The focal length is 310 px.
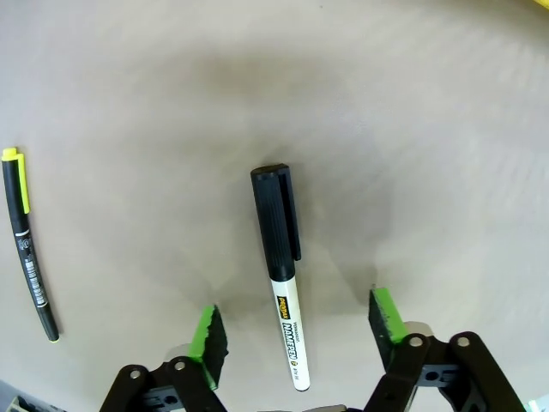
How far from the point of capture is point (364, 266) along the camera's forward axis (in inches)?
5.80

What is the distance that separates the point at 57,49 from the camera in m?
0.111

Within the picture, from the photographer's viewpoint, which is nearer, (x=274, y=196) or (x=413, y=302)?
(x=274, y=196)

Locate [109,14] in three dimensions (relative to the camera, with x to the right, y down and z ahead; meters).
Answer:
(-0.073, -0.087, 0.106)

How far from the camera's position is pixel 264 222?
12.9 centimetres

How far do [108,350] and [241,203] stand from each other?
14.5 cm

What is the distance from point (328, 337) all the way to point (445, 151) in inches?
4.60

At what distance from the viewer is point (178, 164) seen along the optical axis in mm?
131

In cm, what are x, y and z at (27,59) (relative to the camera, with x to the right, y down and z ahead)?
(-12.8, -7.8, 11.1)

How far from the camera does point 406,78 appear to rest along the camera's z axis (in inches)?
4.55

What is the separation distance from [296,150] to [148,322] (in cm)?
12.8

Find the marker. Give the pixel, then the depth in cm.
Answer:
(281, 257), 13.5 cm

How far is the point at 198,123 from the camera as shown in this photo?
12.5cm

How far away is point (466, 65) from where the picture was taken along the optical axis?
4.38 inches

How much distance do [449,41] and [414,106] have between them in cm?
3.6

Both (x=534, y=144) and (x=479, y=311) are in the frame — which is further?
(x=479, y=311)

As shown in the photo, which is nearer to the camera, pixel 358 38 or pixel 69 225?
pixel 358 38

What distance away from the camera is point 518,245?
14.3 cm
